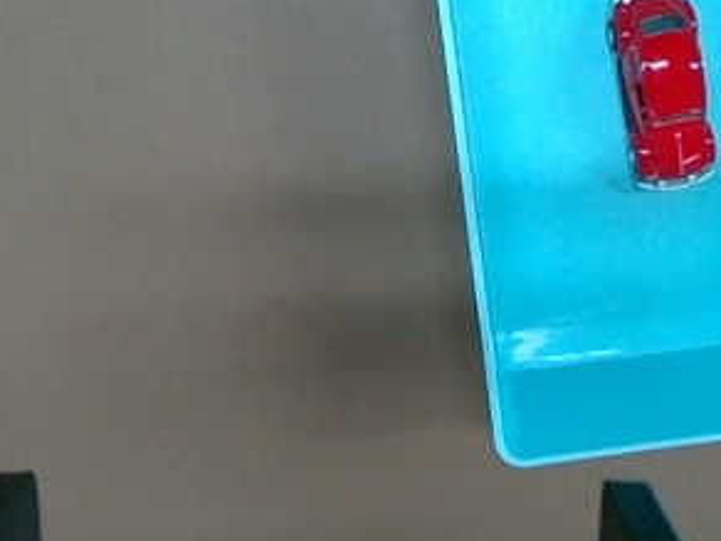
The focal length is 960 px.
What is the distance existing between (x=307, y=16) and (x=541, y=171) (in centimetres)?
16.2

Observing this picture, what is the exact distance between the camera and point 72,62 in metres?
0.544

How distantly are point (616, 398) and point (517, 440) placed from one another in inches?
2.65

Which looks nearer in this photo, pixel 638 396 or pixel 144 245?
pixel 638 396

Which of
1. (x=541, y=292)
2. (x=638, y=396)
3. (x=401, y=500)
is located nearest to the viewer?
(x=638, y=396)

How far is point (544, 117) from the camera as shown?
54.0cm

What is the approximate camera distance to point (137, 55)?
1.774 ft

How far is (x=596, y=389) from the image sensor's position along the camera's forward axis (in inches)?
21.48

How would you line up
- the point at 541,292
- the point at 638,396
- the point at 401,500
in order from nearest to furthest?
the point at 638,396
the point at 541,292
the point at 401,500

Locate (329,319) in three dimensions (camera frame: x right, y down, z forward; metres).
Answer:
(-0.018, 0.028, 0.577)

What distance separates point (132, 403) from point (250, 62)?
0.220 metres

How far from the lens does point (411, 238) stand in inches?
22.14

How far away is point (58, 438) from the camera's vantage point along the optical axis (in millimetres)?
606

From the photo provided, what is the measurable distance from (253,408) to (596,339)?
210mm

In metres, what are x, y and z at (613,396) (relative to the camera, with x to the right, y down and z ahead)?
(0.140, 0.068, 0.534)

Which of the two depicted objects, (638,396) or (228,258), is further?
(228,258)

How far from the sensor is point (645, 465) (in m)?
0.593

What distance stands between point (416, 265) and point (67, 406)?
0.230 m

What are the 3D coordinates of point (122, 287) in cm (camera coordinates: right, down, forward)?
(-14.1, 0.9, 57.8)

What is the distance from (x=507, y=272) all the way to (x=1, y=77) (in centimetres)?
31.5

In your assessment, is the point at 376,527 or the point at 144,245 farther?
the point at 376,527

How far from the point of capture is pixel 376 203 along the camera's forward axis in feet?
1.830

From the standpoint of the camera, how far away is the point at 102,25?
1.762 ft
